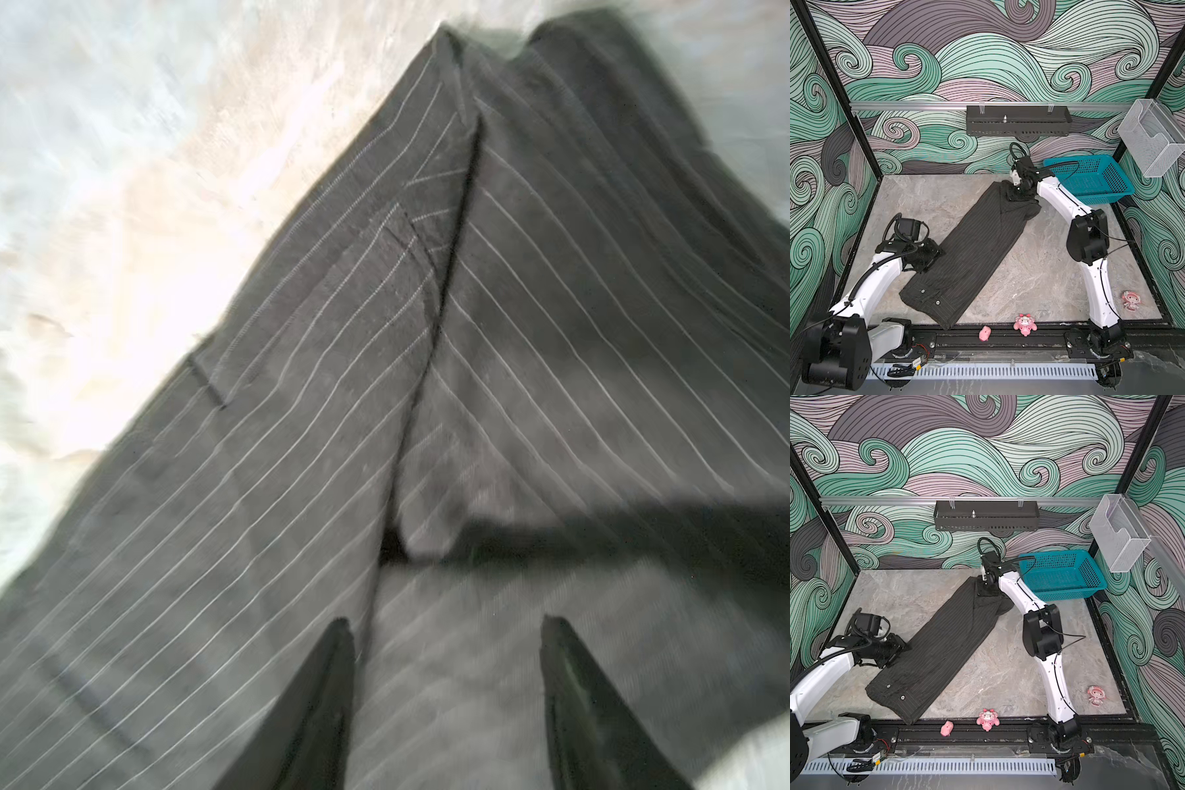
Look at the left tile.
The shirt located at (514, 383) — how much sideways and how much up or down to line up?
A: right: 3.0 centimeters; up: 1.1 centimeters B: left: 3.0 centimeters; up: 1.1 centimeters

A

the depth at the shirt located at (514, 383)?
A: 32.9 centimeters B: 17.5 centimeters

B

